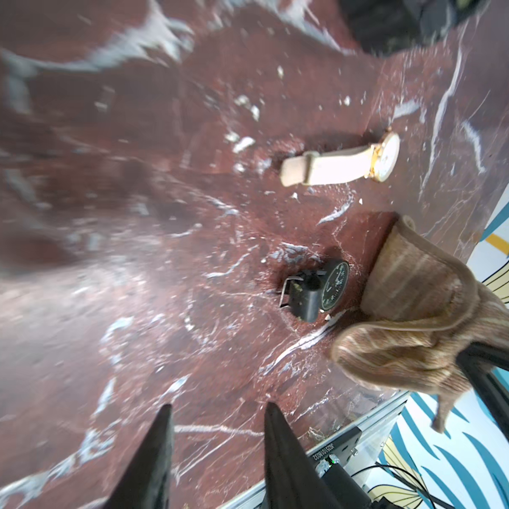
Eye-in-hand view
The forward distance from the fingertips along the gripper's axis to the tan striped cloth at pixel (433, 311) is 12.4 cm.
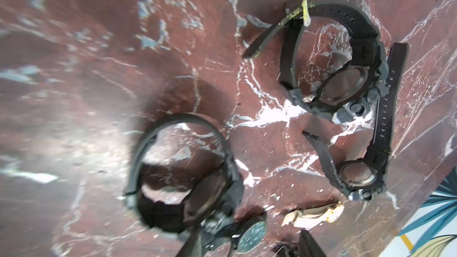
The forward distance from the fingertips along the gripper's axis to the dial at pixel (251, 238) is 7.9 cm.
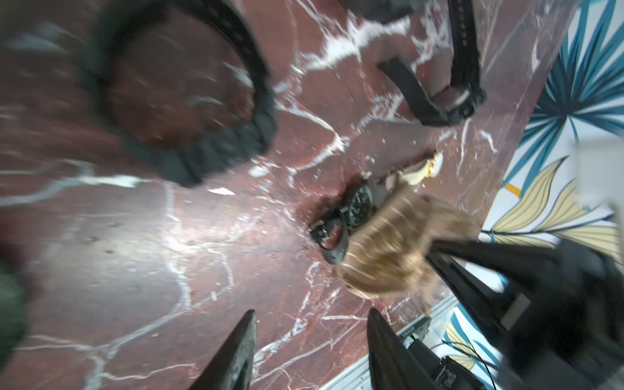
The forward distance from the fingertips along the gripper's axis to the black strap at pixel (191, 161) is 2.1 cm.
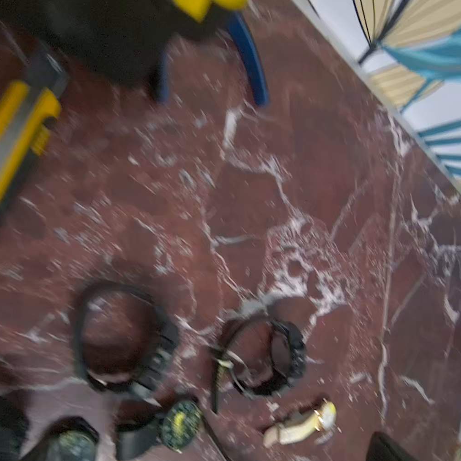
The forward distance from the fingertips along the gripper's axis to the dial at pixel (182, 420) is 12.0 cm.
